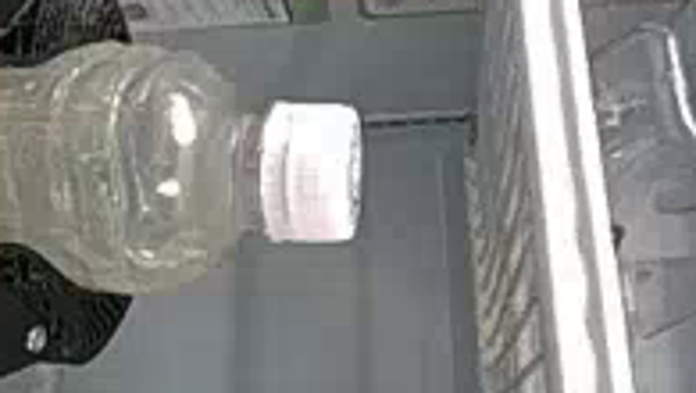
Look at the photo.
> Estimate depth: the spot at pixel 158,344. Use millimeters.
about 523 millimeters
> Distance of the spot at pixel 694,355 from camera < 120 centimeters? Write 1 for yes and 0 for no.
1
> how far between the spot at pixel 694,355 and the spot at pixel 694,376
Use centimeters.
about 1.3 centimeters
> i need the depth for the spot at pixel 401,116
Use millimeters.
about 507 millimeters
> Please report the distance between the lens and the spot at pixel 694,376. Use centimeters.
about 47.5 centimeters
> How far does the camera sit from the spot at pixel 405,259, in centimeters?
about 52.3 centimeters
